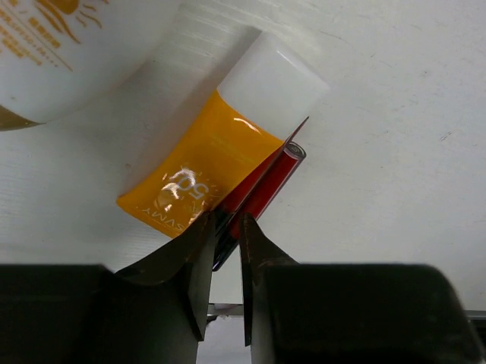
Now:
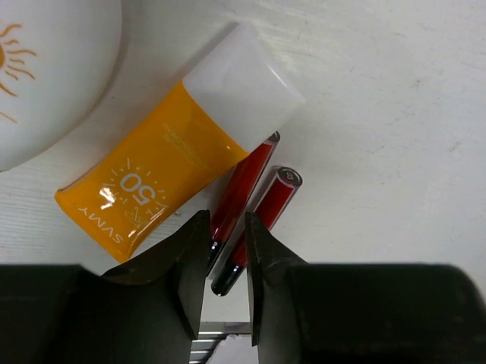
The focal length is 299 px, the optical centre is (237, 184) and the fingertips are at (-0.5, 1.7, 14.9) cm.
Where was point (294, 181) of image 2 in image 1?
[298, 153]
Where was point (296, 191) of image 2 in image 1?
[299, 164]
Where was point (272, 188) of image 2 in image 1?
[278, 160]
